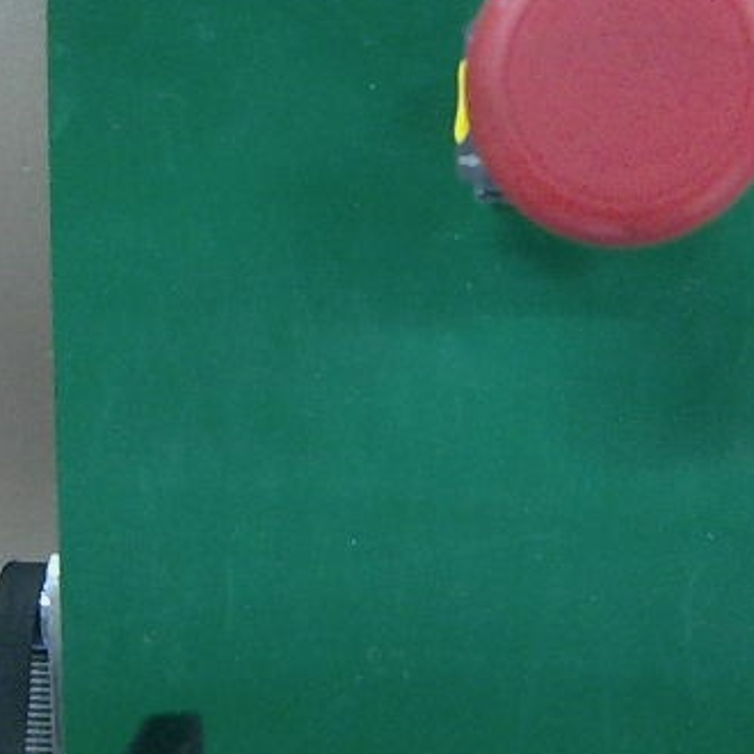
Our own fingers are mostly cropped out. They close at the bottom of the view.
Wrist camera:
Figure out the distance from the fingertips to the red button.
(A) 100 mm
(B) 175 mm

(A) 100 mm

